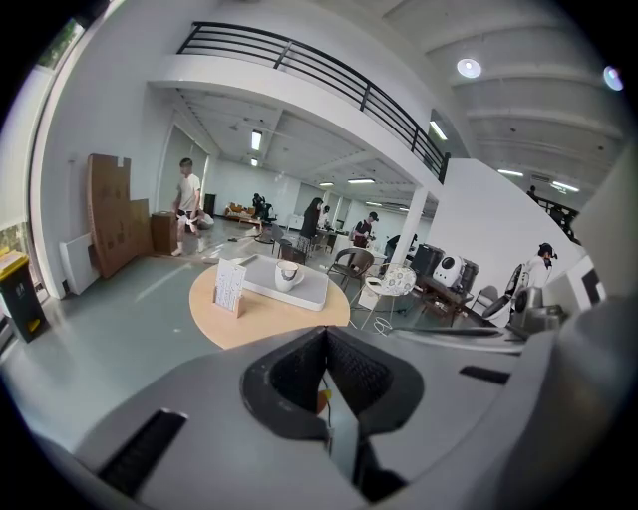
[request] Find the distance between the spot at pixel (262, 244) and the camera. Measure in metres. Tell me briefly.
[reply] It's roughly 3.9 meters from the lens.
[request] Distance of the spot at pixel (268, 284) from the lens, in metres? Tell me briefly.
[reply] I'd say 0.5 meters.
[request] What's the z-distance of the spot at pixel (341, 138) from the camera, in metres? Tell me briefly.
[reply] Roughly 2.6 meters.
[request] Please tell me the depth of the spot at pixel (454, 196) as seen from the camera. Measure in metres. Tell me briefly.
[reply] It's roughly 3.1 meters from the lens.
